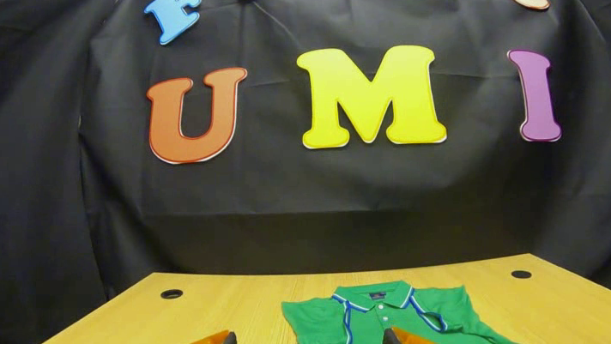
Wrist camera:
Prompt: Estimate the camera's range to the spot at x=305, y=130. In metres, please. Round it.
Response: roughly 0.63 metres

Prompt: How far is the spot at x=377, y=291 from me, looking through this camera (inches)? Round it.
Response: roughly 19 inches

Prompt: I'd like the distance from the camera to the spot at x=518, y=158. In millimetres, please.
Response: roughly 575 millimetres

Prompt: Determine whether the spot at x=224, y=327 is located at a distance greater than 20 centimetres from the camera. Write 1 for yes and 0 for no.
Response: 1

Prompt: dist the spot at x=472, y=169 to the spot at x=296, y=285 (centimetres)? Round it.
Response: roughly 51 centimetres

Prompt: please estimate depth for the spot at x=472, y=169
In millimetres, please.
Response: roughly 577 millimetres

